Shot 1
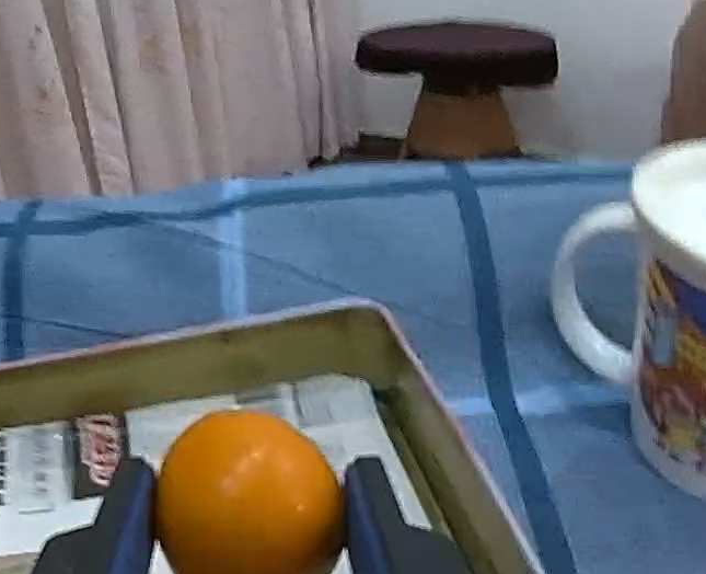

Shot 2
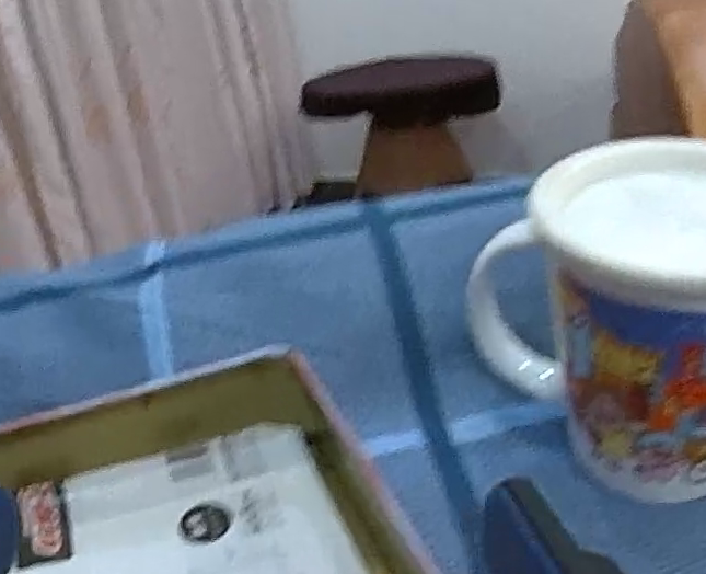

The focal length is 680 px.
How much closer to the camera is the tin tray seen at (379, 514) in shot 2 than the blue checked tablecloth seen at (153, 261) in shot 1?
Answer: 4.5 inches
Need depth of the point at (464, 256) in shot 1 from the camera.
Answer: About 11.1 inches
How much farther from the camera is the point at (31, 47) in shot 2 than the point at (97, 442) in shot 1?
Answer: 43.9 inches
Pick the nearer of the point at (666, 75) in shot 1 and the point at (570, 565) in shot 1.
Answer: The point at (570, 565) in shot 1
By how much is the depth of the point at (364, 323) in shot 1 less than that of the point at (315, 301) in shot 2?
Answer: 1.6 inches
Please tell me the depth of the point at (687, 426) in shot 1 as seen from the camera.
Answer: About 7.9 inches
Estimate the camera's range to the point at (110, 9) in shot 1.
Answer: About 55.8 inches
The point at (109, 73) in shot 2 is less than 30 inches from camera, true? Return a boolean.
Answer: False
